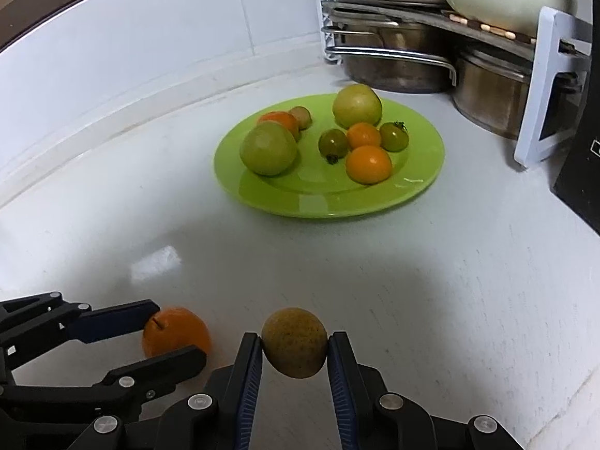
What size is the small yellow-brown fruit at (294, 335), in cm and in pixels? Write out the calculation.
True span ≈ 2.6 cm
Opposite edges: (294, 308), (294, 377)
Span in pixels = 377 − 308 = 69 px
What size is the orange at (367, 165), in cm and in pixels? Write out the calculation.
True span ≈ 3.8 cm
Opposite edges: (345, 165), (392, 165)
Span in pixels = 392 − 345 = 47 px
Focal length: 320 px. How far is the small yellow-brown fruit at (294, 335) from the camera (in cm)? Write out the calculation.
Distance = focal length × true span ÷ span in pixels = 320 × 2.6 ÷ 69 = 12.1 cm
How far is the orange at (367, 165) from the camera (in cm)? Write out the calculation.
Distance = focal length × true span ÷ span in pixels = 320 × 3.8 ÷ 47 = 25.9 cm
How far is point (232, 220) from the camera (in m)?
0.261
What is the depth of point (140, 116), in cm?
44.5
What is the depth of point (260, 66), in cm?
46.9
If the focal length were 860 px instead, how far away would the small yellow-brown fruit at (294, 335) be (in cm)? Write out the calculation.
Distance = focal length × true span ÷ span in pixels = 860 × 2.6 ÷ 69 = 32.4 cm
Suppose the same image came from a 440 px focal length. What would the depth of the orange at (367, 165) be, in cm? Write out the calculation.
Distance = focal length × true span ÷ span in pixels = 440 × 3.8 ÷ 47 = 35.6 cm
